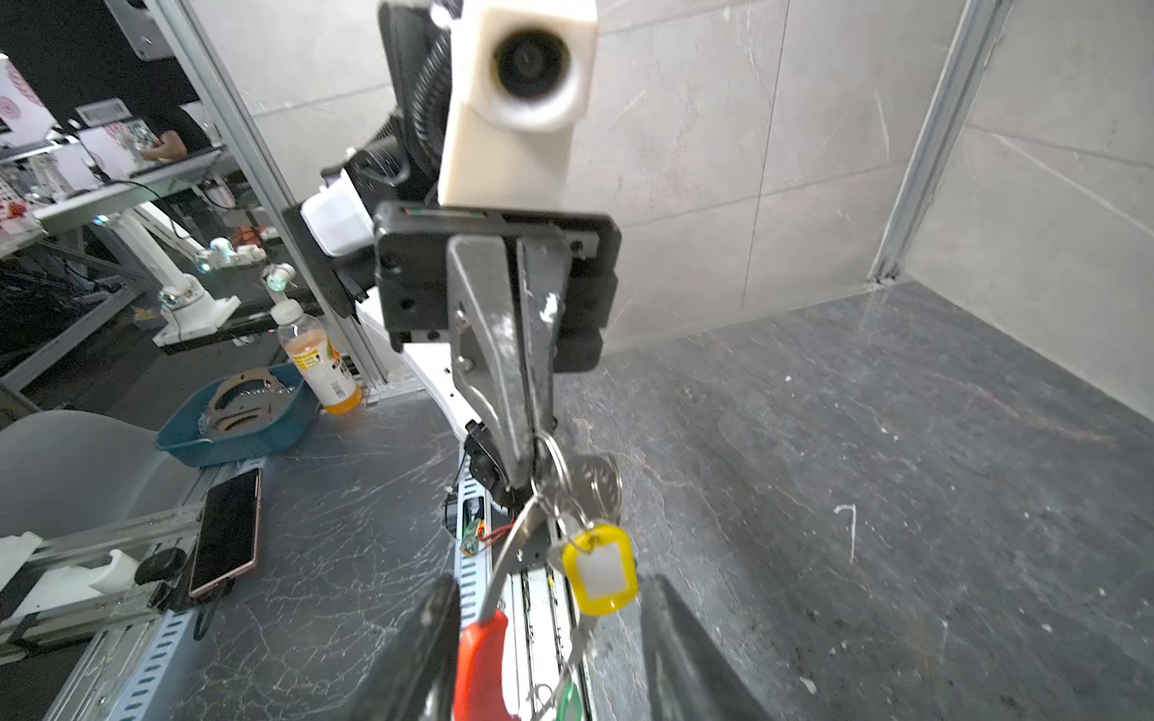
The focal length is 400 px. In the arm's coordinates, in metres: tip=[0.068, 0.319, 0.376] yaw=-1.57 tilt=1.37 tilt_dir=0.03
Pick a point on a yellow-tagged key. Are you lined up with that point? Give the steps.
Yellow-tagged key: at (603, 569)
Where the gripper would land if lowered straight down: below the image
Offset right in the image ≈ 0.013 m
Offset up in the image ≈ 0.013 m
Image right, in the arm's axes = (cos(yaw), sin(yaw)) = (cos(-1.57), sin(-1.57)) = (0.001, -1.000)
Image up, in the arm's axes = (-sin(yaw), cos(yaw)) = (1.000, 0.001)
Move = offset right · image right + offset up · image up = 0.013 · (0.001, -1.000) + 0.013 · (1.000, 0.001) = (0.013, -0.013) m
New position = tip + move = (0.068, 0.319) + (0.013, -0.013) = (0.081, 0.306) m
Distance to move = √(0.013² + (-0.013)²) = 0.018 m
Lined up (within 0.02 m)? 0.018 < 0.02, so yes
